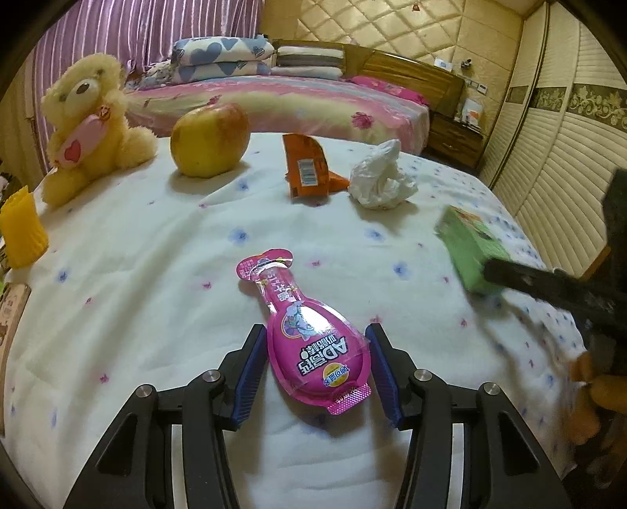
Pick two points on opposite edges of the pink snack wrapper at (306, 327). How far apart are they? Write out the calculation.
True size ≈ 4.0 cm
Edges: (269, 360), (330, 306)
Size in pixels = √((330 − 269)² + (360 − 306)²) = 81 px
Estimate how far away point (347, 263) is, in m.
0.169
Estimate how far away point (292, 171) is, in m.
0.205
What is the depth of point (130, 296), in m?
0.121
